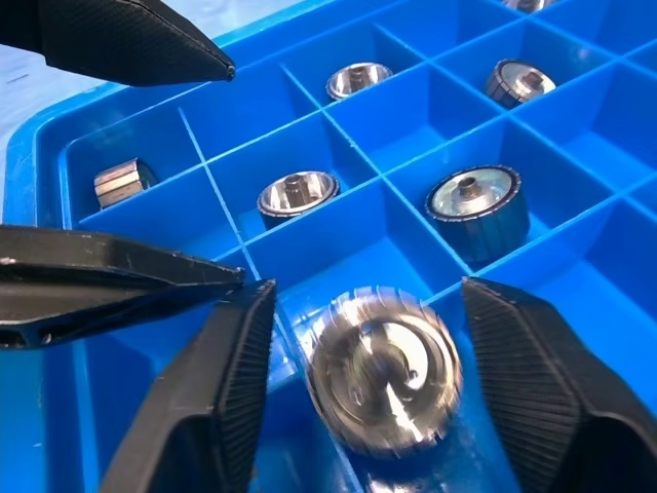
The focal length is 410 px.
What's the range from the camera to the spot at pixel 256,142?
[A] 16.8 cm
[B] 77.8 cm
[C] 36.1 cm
A
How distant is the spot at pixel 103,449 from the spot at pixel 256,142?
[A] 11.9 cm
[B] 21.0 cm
A
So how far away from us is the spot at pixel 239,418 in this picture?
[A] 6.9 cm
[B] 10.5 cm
A
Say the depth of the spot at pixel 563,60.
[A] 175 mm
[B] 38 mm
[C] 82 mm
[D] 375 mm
A
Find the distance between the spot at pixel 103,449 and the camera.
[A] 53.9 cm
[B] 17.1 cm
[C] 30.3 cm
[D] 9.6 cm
D
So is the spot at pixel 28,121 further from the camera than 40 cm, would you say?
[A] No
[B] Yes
A
